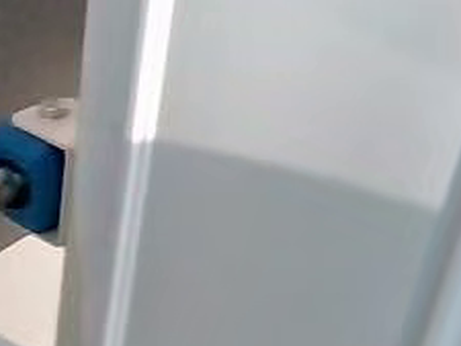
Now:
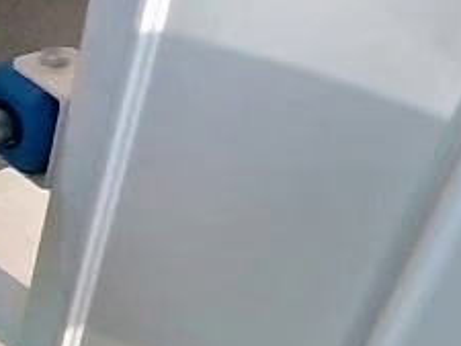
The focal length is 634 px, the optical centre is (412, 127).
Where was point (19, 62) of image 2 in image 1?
[18, 117]
